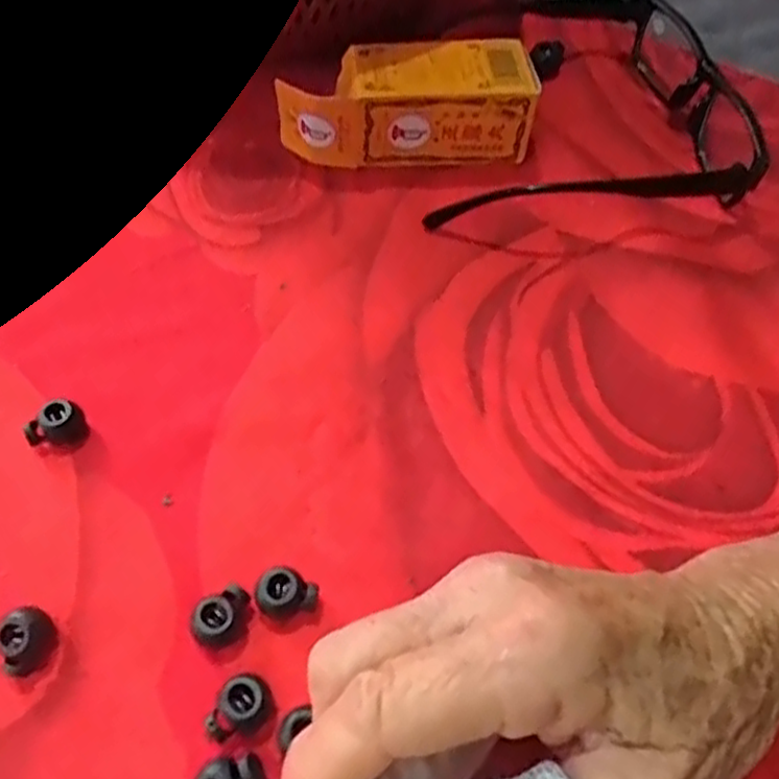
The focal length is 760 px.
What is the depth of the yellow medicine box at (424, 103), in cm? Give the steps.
Edge pixels: (276, 104), (540, 96)
True size ≈ 11.9 cm
Size in the image = √((540 − 276)² + (104 − 96)²) = 264 px
Distance from the camera = focal length × true size ÷ size in the image = 760 × 11.9 ÷ 264 = 34.3 cm
